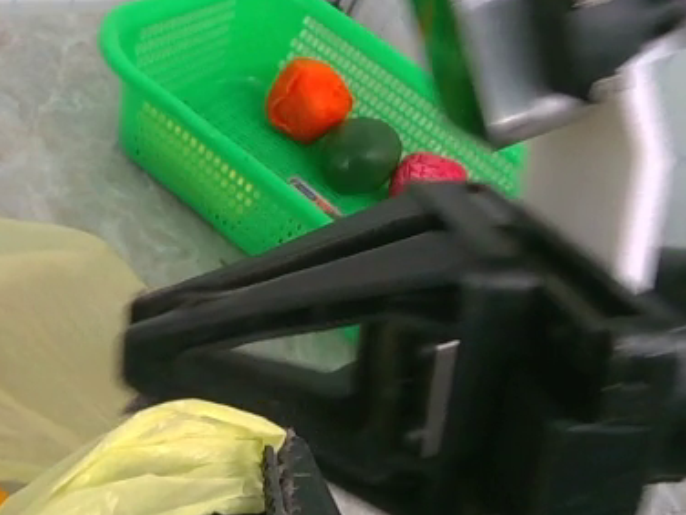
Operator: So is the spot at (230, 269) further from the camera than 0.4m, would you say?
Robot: No
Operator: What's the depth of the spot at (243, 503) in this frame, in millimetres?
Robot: 74mm
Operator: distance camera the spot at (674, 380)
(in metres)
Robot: 0.132m
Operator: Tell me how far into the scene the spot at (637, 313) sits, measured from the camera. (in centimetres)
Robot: 13.9cm
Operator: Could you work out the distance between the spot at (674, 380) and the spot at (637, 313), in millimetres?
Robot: 13mm
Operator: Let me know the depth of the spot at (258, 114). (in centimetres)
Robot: 65.9cm
